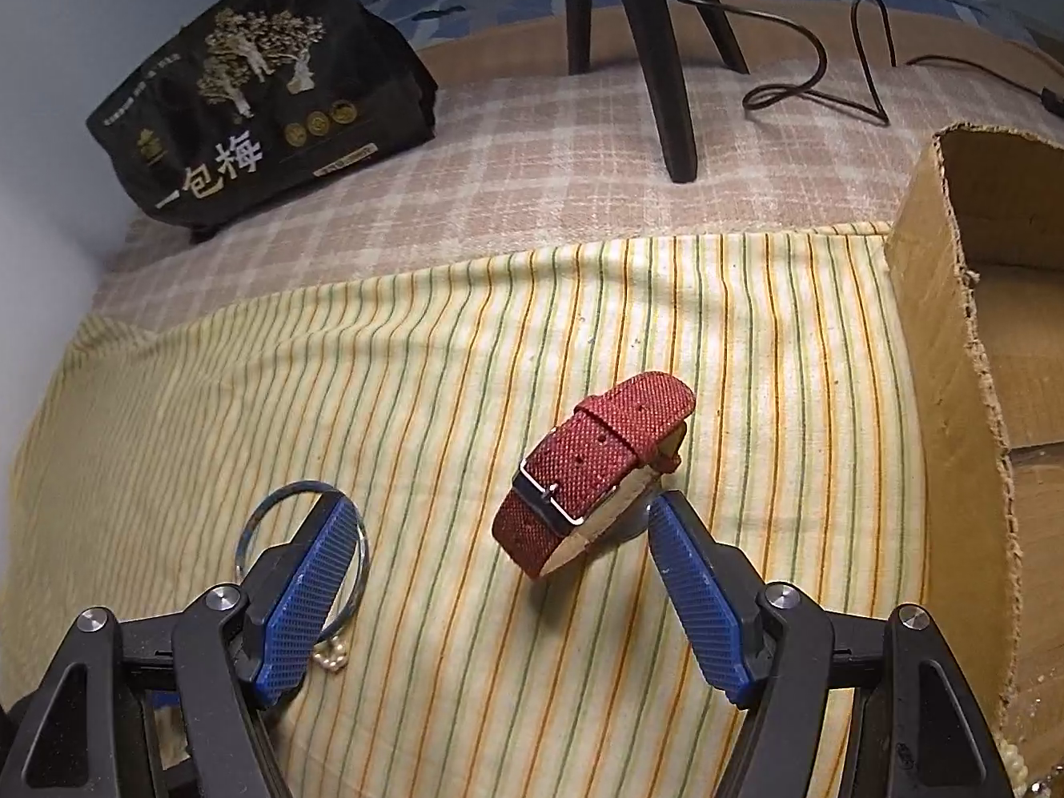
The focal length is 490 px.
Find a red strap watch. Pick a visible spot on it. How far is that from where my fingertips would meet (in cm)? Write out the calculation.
Where the fingertips would meet: at (507, 504), depth: about 12.9 cm
Red strap watch: at (585, 473), depth: about 10.4 cm
Forward = object depth - fingertip depth = 10.4 - 12.9 = -2.5 cm
Right of the fingertips: about 1.7 cm
Down from the fingertips: about -1.4 cm
Straight-line distance = sqrt(forward^2 + right^2 + down^2) = sqrt((-2.5)^2 + 1.7^2 + (-1.4)^2) = 3.3 cm
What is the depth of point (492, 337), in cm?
18.9
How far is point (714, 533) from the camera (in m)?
0.134
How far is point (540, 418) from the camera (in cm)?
16.9
